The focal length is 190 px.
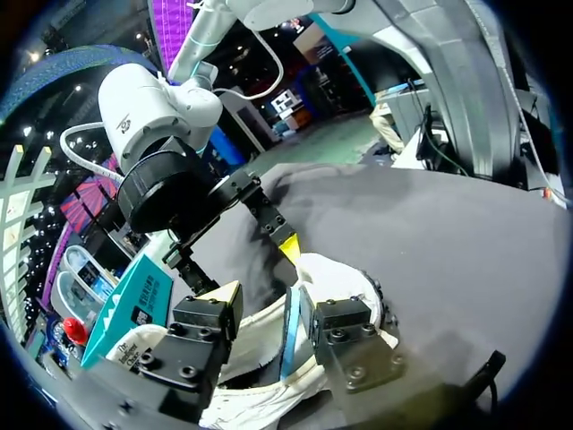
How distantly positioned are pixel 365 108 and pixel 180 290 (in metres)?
4.745

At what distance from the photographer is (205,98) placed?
253mm

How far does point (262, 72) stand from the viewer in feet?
15.368

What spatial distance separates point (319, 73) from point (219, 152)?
3.594 meters

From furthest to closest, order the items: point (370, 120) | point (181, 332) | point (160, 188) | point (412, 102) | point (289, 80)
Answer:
point (289, 80), point (370, 120), point (412, 102), point (160, 188), point (181, 332)

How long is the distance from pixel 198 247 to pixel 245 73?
238.89 inches

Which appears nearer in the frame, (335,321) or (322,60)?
(335,321)

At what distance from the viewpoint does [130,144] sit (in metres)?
0.135

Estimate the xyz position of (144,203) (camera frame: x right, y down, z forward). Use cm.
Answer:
(-8.5, -0.7, 9.7)

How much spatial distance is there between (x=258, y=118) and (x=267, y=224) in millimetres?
6257

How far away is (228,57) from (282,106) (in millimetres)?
2354

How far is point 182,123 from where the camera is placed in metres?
0.172

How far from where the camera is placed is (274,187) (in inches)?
25.12

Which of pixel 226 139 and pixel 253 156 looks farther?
pixel 253 156

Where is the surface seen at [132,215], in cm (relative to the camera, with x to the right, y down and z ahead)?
(-9.8, 0.1, 9.7)

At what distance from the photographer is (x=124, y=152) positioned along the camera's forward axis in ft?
0.445

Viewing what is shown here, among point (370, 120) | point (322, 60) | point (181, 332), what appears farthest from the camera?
point (322, 60)

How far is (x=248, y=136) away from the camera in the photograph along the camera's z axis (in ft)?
18.604

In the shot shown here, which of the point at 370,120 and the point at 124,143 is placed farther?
the point at 370,120

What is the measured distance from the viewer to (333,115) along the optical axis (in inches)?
176.60

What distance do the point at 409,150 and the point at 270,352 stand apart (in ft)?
2.920

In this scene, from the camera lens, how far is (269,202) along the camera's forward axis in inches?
6.77

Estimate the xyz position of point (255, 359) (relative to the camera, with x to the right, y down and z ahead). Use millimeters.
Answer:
(-26, 156, 158)
